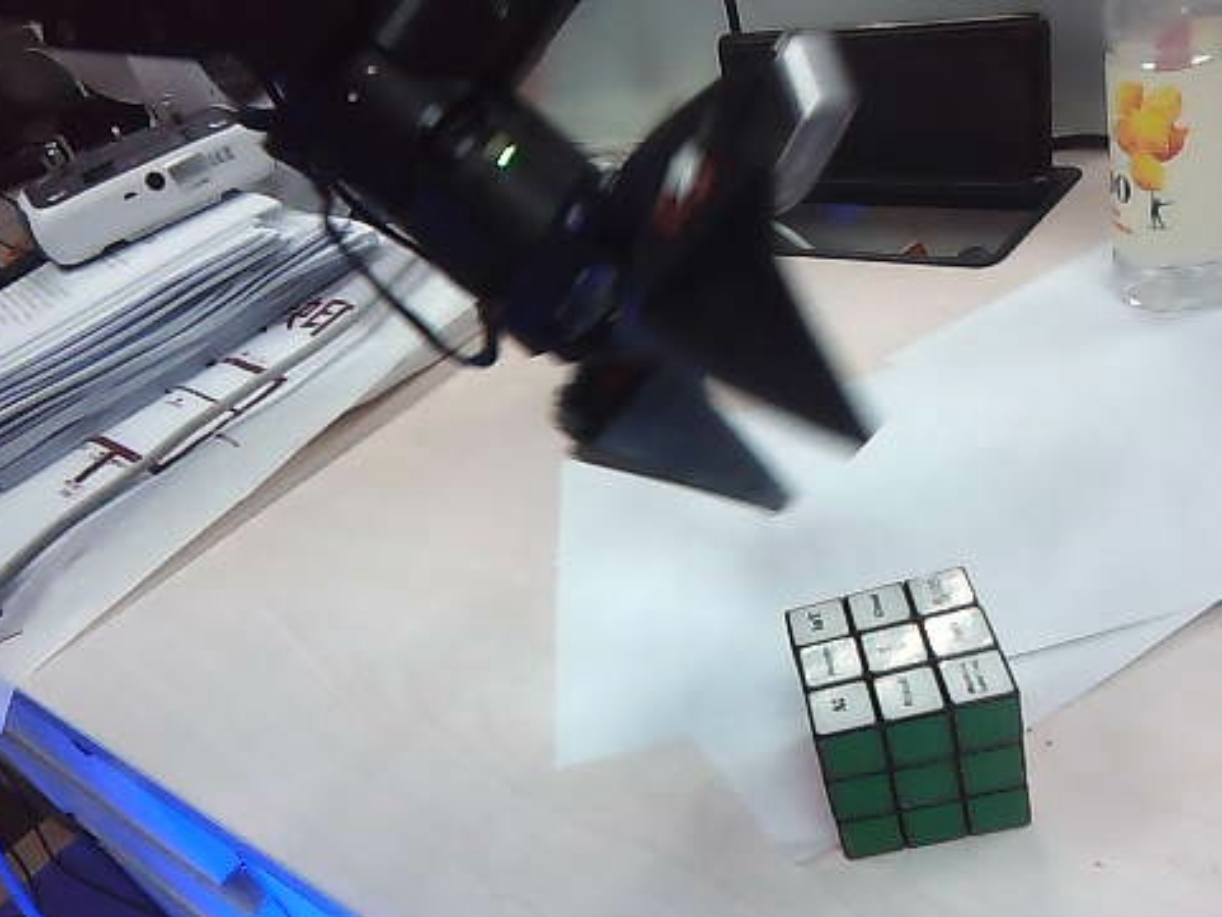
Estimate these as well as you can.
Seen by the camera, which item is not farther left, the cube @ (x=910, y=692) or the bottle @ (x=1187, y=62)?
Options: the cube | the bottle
the bottle
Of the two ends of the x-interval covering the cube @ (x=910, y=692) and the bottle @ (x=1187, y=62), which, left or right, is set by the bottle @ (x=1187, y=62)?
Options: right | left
right
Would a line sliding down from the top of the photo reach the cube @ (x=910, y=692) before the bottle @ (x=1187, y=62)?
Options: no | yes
no
